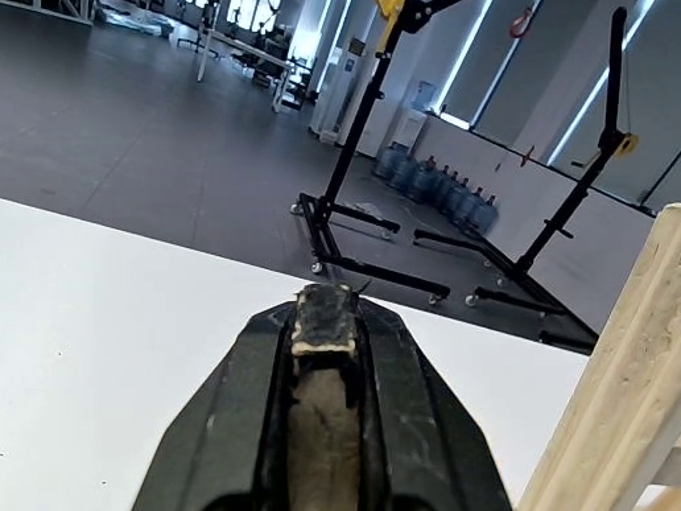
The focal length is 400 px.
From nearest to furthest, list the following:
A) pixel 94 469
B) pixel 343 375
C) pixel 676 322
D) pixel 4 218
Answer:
pixel 343 375, pixel 676 322, pixel 94 469, pixel 4 218

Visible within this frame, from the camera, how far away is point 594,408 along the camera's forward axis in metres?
0.165

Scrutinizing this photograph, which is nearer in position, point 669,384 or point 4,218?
point 669,384

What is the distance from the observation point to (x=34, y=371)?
0.782 feet

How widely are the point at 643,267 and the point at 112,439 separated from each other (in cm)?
27.3

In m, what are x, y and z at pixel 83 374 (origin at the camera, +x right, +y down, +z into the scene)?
(-0.164, 0.076, 0.250)

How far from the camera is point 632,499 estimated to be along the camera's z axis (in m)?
0.159

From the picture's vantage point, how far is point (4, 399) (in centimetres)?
21.7

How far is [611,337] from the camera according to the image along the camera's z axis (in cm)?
16.2

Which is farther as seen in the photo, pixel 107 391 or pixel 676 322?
pixel 107 391

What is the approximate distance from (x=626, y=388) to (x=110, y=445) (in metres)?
0.255

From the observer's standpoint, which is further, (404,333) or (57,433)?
(57,433)

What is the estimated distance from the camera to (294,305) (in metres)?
0.085

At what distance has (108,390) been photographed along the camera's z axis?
0.246m

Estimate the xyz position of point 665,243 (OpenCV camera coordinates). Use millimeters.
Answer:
(118, -4, 147)

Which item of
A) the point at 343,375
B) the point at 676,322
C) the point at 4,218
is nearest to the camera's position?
the point at 343,375

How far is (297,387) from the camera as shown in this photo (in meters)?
0.068

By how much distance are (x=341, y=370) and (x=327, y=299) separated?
0.019 metres

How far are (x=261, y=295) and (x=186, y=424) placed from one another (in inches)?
13.32

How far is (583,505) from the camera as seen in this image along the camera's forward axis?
0.165 metres

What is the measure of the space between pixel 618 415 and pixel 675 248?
0.068 m

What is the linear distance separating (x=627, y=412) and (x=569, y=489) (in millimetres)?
45

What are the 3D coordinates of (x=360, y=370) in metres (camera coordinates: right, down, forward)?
(0.004, 0.020, 0.068)
